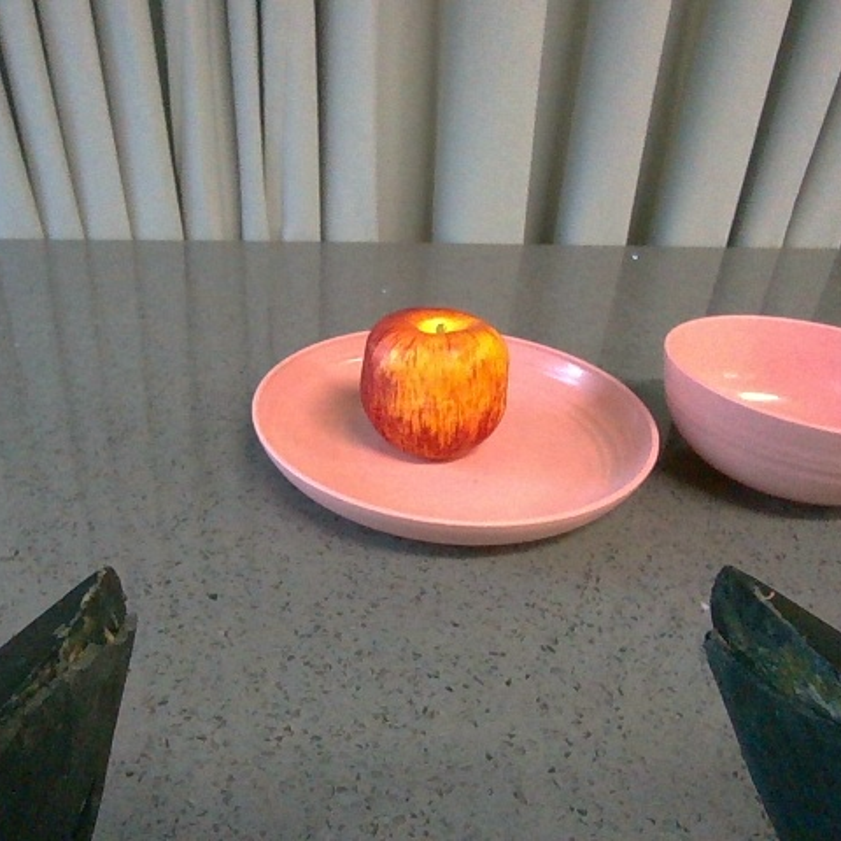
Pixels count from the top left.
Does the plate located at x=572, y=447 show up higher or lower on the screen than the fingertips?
Higher.
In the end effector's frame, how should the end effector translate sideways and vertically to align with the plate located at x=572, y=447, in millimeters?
right: 106, then down: 112
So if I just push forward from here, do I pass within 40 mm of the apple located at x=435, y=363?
No.
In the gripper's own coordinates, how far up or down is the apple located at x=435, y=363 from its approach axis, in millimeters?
down: 58
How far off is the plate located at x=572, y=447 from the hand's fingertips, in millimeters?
268
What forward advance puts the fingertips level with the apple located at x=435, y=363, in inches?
7.9
